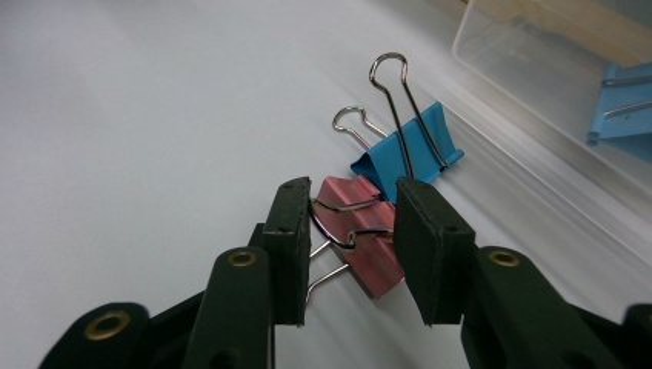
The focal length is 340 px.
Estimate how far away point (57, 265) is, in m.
0.122
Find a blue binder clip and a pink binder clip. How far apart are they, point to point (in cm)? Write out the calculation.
Blue binder clip: at (622, 126), depth ≈ 11.4 cm
Pink binder clip: at (351, 214), depth ≈ 11.4 cm
Difference across the image ≈ 9.8 cm
Depth difference = 11.4 − 11.4 = 0.0 cm
Distance = √(difference across the image² + depth difference²) = √(9.8² + 0.0²) = 9.8 cm
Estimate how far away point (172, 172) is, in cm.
14.3
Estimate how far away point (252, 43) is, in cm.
18.8
